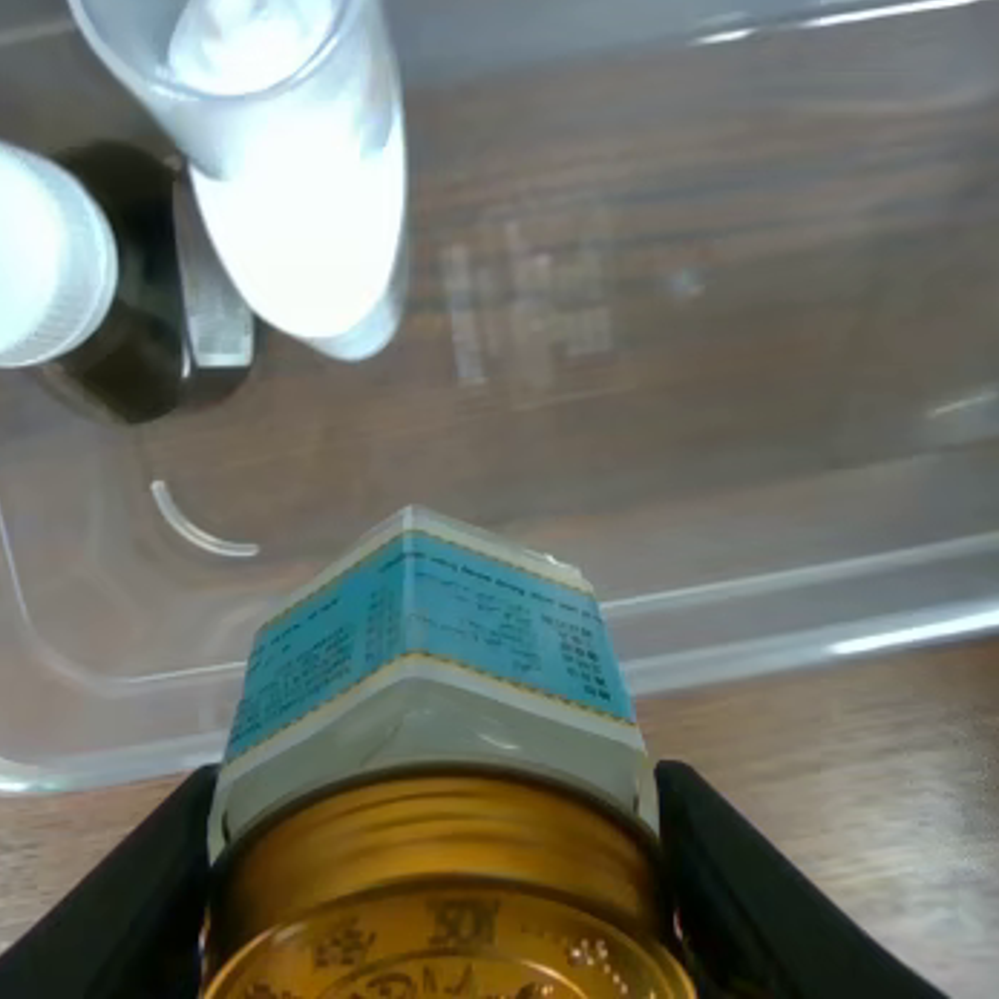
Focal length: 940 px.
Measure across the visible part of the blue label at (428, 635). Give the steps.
True size ≈ 3.8 cm
Endpoints: (253, 652), (600, 619)
Size in pixels = √((600 - 253)² + (652 - 619)²) = 349 px
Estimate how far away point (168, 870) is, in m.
0.071
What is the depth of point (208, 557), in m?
0.244
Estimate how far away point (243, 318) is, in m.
0.189
